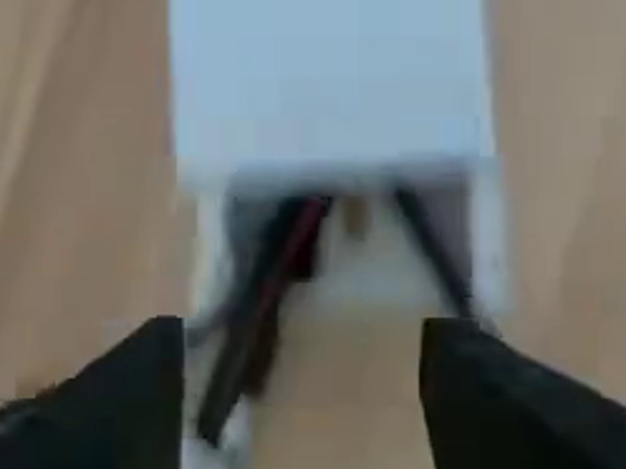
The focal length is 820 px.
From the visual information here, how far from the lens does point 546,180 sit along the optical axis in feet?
0.636

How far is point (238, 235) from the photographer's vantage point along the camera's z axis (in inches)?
7.39

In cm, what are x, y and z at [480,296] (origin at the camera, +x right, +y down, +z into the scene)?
(3.7, 1.4, 19.1)

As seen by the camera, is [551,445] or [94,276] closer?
[551,445]

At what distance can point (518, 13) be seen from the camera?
0.649 ft

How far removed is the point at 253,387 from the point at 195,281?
28 millimetres

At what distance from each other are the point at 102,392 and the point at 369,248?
0.120 metres

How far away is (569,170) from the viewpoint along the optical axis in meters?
0.194

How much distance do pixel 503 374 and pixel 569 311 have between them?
109 millimetres

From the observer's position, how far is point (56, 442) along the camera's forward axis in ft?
0.225

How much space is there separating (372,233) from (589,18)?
2.76 inches

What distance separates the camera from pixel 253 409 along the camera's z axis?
192mm

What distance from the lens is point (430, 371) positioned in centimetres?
10.2

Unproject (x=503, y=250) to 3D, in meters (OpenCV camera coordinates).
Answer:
(0.042, 0.004, 0.192)

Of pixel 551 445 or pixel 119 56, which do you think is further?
pixel 119 56

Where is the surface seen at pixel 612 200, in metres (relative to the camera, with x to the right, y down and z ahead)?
(0.066, -0.008, 0.193)

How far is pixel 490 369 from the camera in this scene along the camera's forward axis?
90 mm

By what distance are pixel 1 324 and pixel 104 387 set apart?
0.130 m

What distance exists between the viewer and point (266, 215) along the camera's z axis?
0.186 meters

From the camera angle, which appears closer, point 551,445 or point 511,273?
point 551,445
